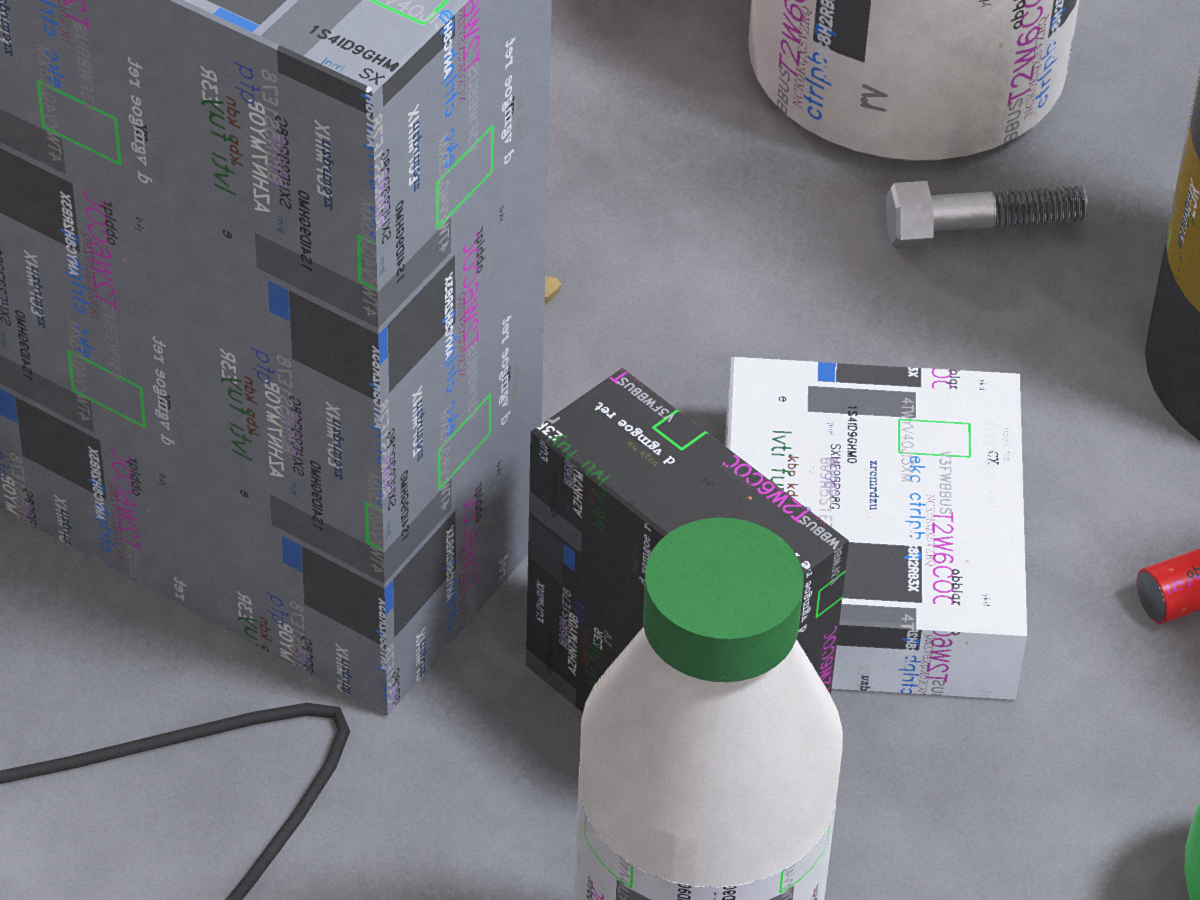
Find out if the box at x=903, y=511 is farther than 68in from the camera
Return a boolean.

False

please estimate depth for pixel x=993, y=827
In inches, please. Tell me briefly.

Measured from the camera, pixel x=993, y=827 is 33.9in away.

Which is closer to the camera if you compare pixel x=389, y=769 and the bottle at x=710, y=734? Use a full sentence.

Looking at pixel x=389, y=769 and the bottle at x=710, y=734, what sits nearer the lens is the bottle at x=710, y=734.

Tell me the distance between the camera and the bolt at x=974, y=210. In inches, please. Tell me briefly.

The bolt at x=974, y=210 sits 38.7in from the camera.

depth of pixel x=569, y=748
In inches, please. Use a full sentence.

Seen from the camera, pixel x=569, y=748 lies at a depth of 34.4in.

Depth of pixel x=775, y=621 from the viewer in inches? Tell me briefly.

Measured from the camera, pixel x=775, y=621 is 27.4in away.

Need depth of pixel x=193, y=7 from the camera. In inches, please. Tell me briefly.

The photo places pixel x=193, y=7 at a depth of 29.4in.

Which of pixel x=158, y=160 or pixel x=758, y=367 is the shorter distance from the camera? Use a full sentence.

Pixel x=158, y=160 and pixel x=758, y=367 differ in depth, and the closer of them is pixel x=158, y=160.

